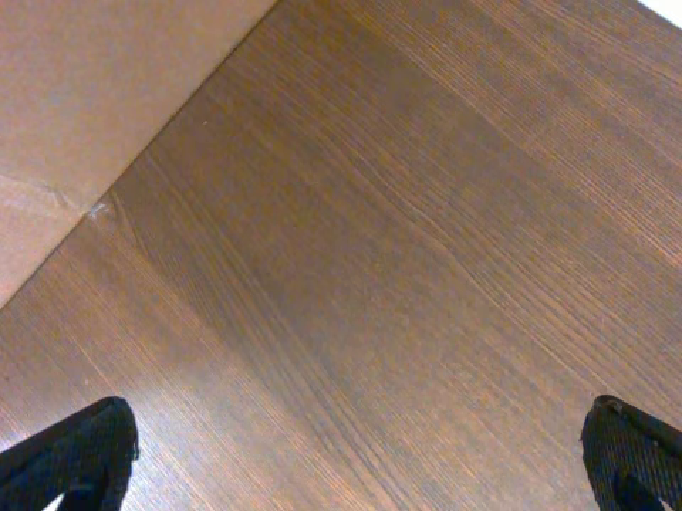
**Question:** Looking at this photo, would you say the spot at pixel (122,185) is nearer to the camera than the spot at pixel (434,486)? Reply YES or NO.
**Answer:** NO.

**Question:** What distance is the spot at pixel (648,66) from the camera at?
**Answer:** 34.0 cm.

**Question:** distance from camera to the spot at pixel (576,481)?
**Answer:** 31.4 cm.

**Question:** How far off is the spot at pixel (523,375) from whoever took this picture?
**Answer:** 33.1 cm.

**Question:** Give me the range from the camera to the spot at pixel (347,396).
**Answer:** 35.8 cm.

